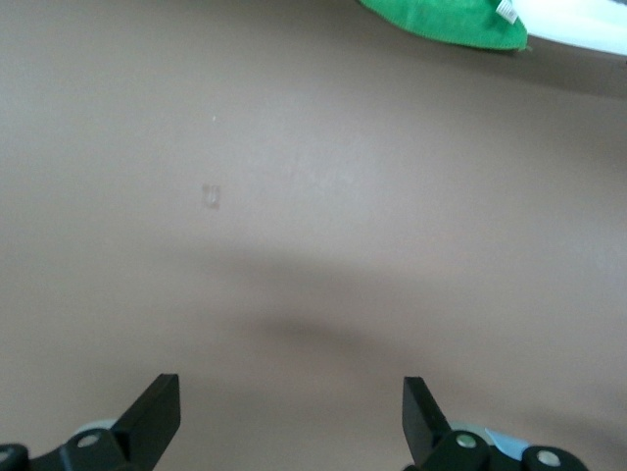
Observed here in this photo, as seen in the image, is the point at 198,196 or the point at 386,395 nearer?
the point at 198,196

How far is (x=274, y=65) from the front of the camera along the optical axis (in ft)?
1.441

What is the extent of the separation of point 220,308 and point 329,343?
14.3cm

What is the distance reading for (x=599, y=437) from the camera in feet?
1.639

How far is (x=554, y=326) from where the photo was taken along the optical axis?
481 mm

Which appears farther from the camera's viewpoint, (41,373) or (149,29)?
(41,373)

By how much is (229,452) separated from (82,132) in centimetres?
43.9

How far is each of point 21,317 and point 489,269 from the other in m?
0.587

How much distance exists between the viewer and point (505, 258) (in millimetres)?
469

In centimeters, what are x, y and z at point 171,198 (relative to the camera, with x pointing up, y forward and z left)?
(4.9, 45.5, 17.4)

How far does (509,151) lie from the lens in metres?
0.455

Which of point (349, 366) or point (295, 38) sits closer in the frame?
point (295, 38)

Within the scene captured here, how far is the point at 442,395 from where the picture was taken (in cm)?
49.0

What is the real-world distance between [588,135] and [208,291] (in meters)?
0.499

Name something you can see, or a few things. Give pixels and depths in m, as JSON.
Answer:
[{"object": "green cloth", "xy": [446, 20], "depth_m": 0.425}]

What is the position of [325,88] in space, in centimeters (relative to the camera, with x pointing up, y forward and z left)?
(17.6, 44.3, -1.1)

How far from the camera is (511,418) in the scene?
49.5 cm

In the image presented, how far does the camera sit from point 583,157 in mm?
456
